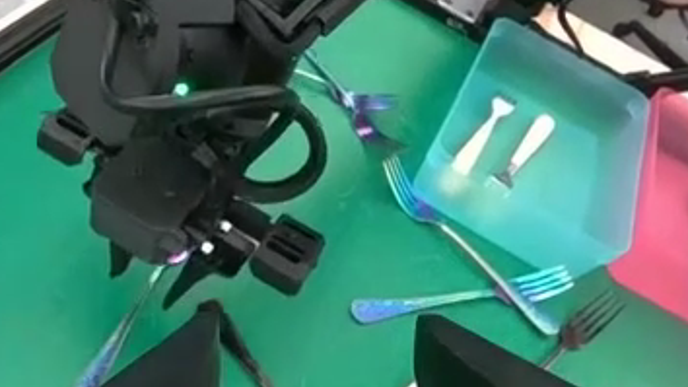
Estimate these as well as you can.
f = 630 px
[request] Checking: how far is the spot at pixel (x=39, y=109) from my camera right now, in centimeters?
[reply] The z-distance from the camera to the spot at pixel (x=39, y=109) is 49.9 cm.
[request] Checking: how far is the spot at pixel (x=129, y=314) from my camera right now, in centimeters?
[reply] The z-distance from the camera to the spot at pixel (x=129, y=314) is 42.2 cm.
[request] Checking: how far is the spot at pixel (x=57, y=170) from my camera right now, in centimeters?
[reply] The z-distance from the camera to the spot at pixel (x=57, y=170) is 47.1 cm.
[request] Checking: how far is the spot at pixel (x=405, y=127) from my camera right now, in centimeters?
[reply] The z-distance from the camera to the spot at pixel (x=405, y=127) is 64.9 cm.
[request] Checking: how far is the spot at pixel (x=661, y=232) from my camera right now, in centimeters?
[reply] The z-distance from the camera to the spot at pixel (x=661, y=232) is 69.0 cm.
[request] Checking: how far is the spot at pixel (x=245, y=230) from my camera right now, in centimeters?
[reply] The z-distance from the camera to the spot at pixel (x=245, y=230) is 37.4 cm.
